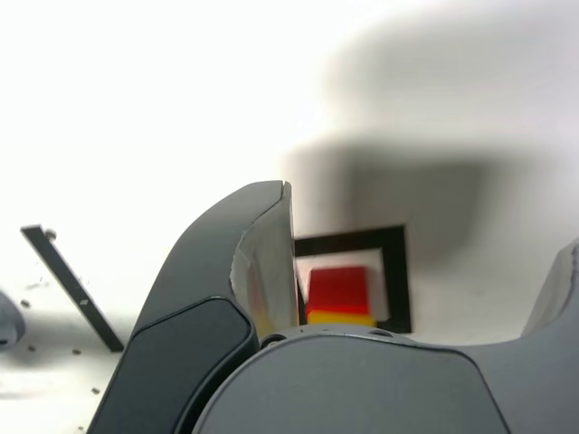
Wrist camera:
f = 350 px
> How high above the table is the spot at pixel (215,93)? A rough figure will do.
approx. 0 in
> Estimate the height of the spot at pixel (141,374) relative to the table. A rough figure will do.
approx. 7 in
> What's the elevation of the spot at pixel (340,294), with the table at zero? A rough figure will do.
approx. 1 in
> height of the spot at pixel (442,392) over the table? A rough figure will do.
approx. 7 in
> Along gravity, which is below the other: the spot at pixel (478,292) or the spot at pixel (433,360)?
the spot at pixel (478,292)
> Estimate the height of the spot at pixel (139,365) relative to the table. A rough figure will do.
approx. 7 in
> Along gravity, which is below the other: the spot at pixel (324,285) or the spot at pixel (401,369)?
the spot at pixel (324,285)
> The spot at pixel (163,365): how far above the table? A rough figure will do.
approx. 7 in
